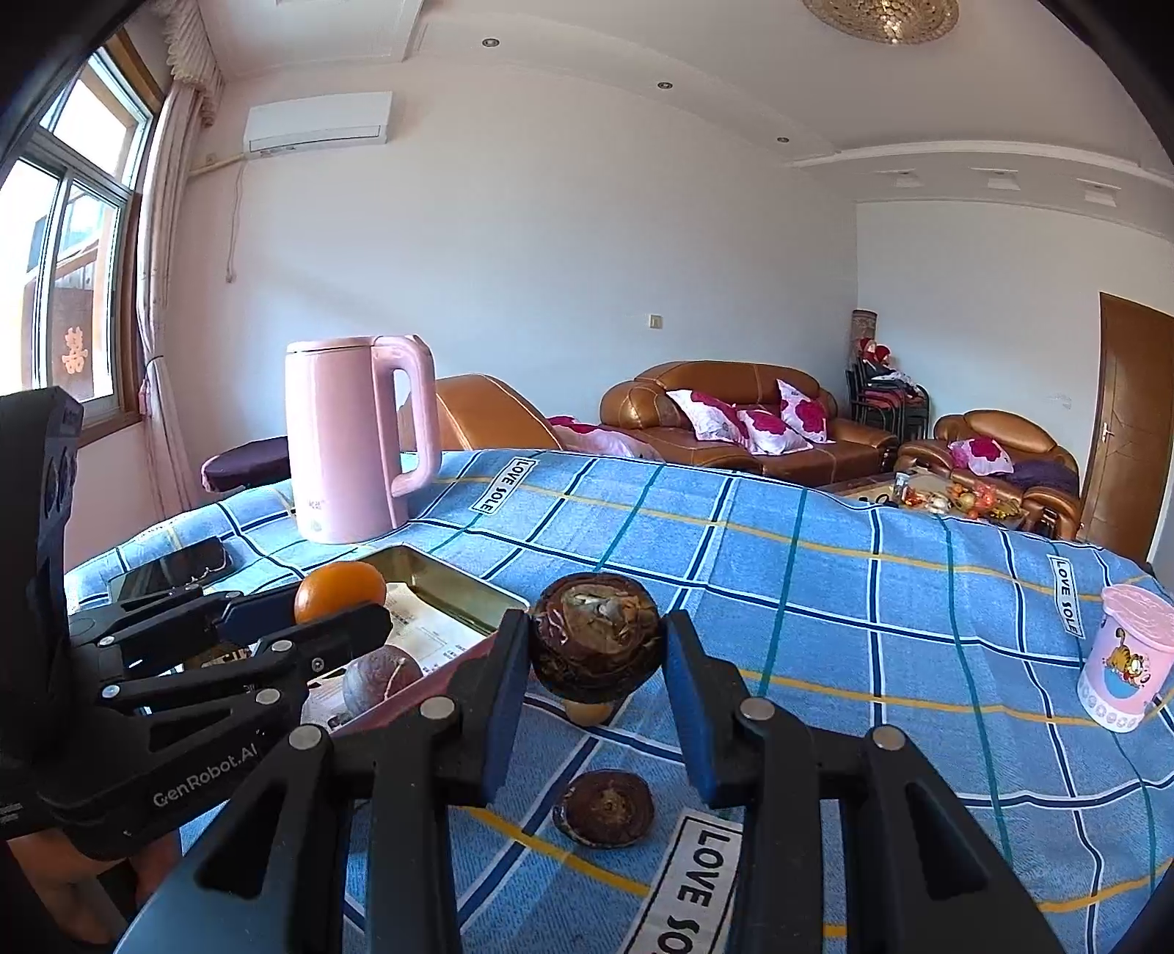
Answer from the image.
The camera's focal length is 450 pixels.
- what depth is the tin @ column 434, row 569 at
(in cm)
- around 31.3 centimetres
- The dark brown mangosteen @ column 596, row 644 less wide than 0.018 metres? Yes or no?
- no
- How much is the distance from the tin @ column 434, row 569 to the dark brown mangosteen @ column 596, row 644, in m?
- around 0.236 metres
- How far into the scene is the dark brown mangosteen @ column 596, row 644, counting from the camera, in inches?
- around 4.3 inches
